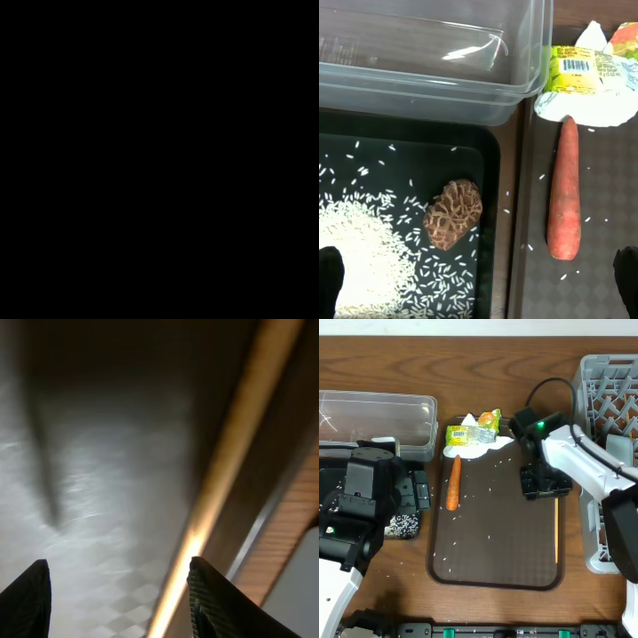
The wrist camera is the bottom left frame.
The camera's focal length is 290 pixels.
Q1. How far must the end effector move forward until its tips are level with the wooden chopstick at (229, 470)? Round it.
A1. about 2 centimeters

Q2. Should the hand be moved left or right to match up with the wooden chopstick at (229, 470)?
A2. right

